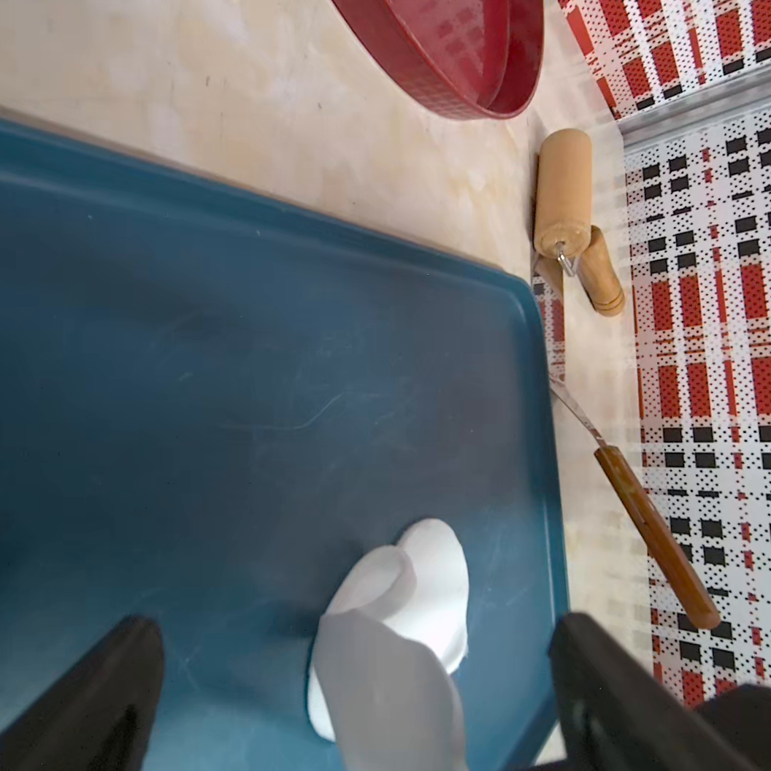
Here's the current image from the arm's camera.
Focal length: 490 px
jaw tip to the dough at [433, 592] distance: 14.0 cm
